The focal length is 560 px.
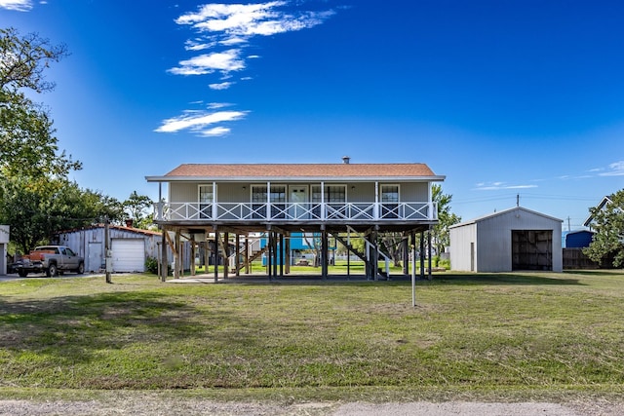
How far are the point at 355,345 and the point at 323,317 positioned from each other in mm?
3143

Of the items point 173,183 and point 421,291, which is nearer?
point 421,291

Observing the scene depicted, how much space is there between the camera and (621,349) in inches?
383

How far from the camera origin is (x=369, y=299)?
16.5 m

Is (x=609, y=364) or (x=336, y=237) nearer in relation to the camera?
(x=609, y=364)

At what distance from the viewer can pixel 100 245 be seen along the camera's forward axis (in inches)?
1377

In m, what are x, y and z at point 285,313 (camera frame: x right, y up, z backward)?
(-0.65, -2.54, -13.57)

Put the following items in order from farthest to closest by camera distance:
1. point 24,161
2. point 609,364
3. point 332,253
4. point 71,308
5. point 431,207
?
point 332,253
point 431,207
point 24,161
point 71,308
point 609,364

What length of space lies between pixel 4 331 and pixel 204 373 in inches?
199

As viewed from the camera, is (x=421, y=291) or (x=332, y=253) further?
(x=332, y=253)

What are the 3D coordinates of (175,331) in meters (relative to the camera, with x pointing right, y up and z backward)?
(-2.67, -2.43, -11.06)

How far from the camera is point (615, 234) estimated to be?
36188mm

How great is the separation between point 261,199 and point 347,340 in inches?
665

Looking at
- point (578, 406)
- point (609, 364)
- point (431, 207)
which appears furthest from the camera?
point (431, 207)

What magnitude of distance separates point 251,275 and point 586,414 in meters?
24.8

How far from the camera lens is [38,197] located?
3709 cm

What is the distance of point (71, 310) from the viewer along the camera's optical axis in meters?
13.7

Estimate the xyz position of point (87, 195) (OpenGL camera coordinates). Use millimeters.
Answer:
(-18122, 1022, -45406)

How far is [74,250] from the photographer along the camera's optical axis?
3503cm

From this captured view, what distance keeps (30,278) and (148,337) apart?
2022 cm

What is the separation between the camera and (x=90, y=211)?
4156 centimetres

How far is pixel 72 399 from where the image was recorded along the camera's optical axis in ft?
23.4

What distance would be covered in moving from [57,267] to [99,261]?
543 cm
